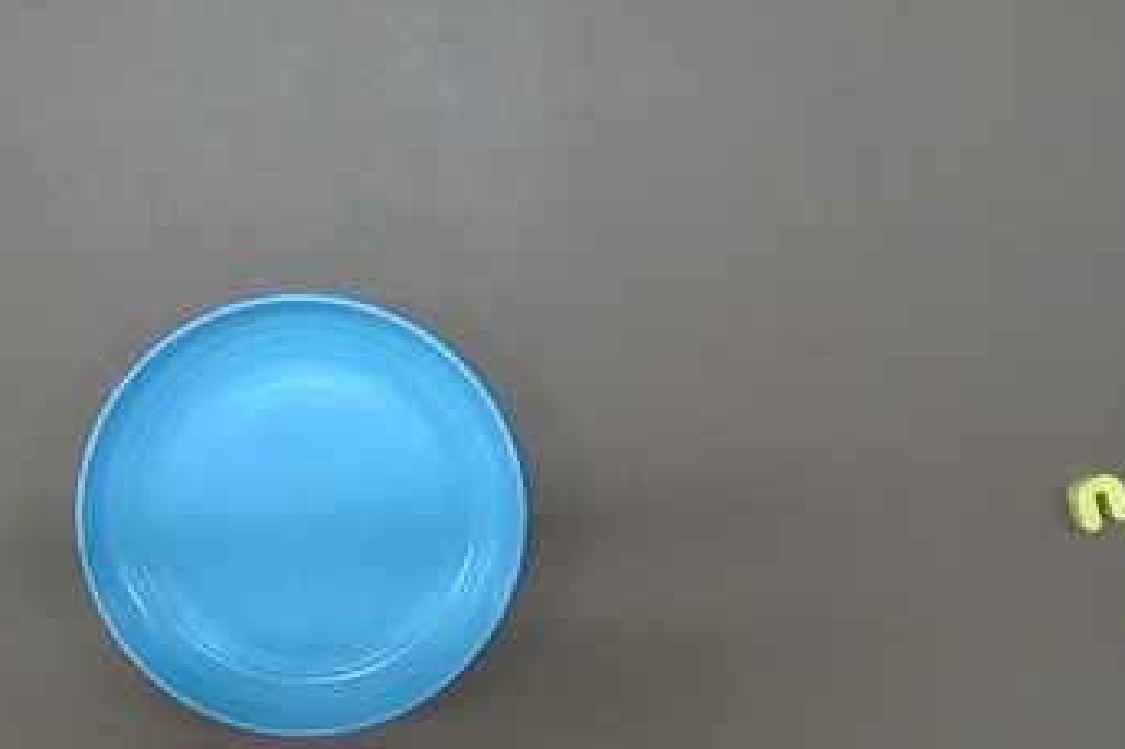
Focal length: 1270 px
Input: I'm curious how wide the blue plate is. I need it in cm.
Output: Approximately 19.8 cm.
